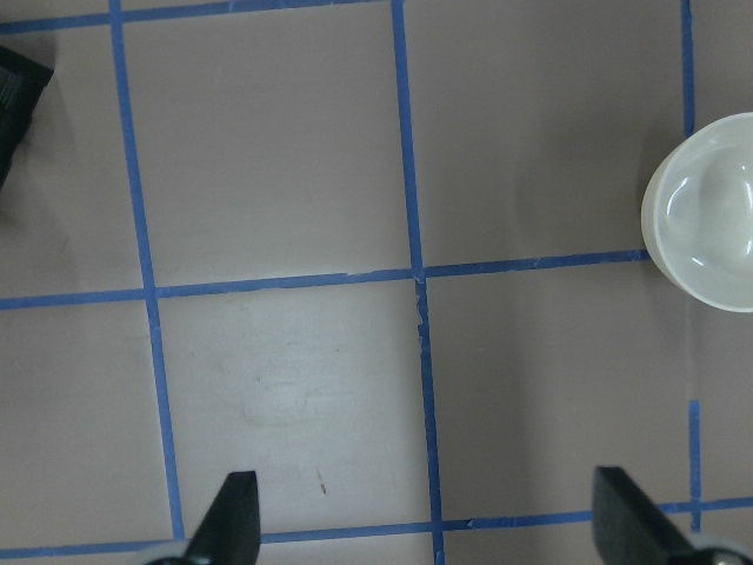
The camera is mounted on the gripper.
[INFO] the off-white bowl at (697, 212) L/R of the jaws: right
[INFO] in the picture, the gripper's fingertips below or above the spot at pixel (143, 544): above
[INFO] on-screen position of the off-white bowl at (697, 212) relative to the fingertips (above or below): above
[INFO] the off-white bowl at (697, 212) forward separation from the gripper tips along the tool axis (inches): 12.8
